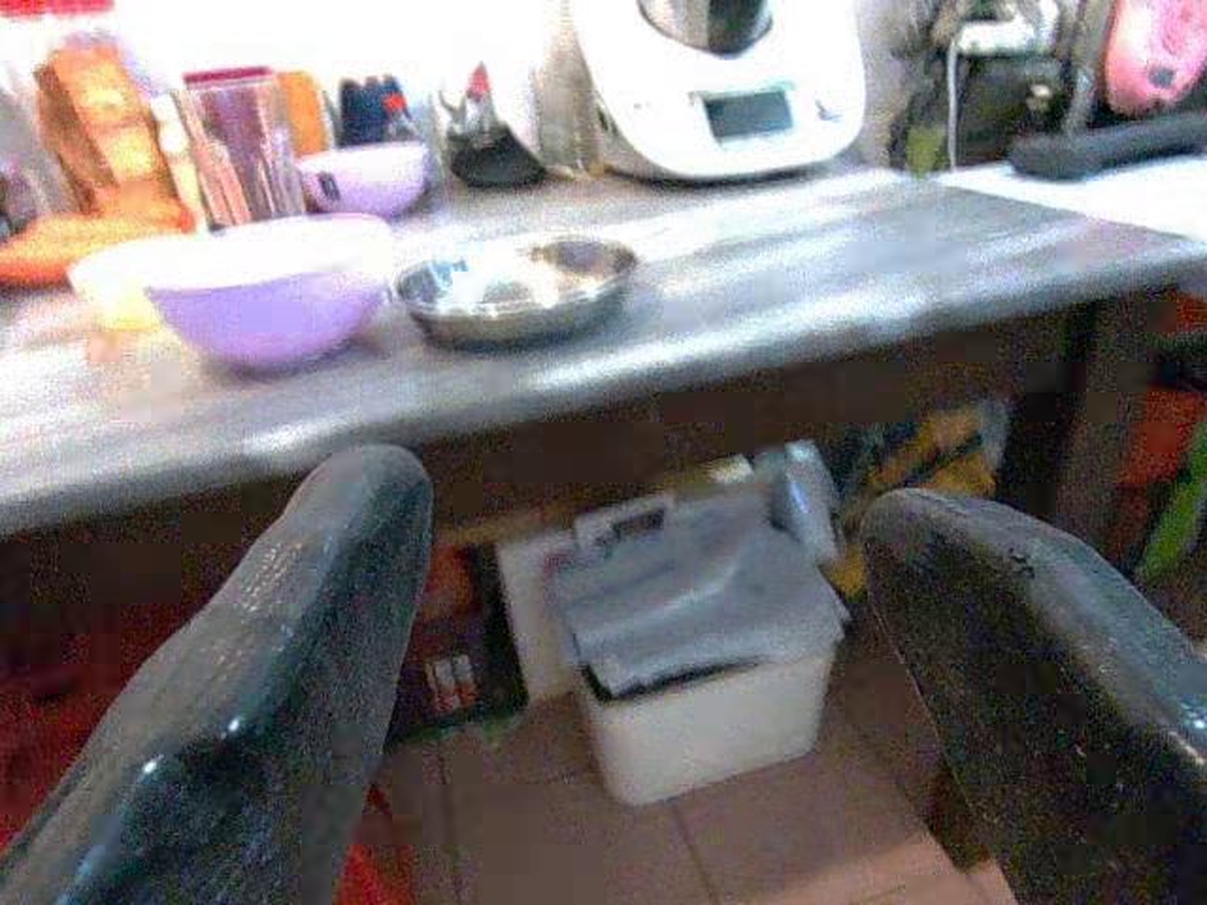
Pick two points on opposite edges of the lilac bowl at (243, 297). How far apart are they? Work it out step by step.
Physical size ≈ 12.4 cm
Edge pixels: (157, 308), (389, 279)
Size in pixels = √((389 − 157)² + (308 − 279)²) = 234 px
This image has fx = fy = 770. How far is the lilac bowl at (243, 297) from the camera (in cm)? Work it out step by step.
Distance from the camera = focal length × physical size ÷ size in pixels = 770 × 12.4 ÷ 234 = 40.8 cm
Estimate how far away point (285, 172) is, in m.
0.614
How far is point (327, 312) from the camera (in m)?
0.420
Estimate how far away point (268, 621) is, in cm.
6.4
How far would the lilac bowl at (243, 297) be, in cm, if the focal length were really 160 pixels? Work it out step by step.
Distance from the camera = focal length × physical size ÷ size in pixels = 160 × 12.4 ÷ 234 = 8.5 cm
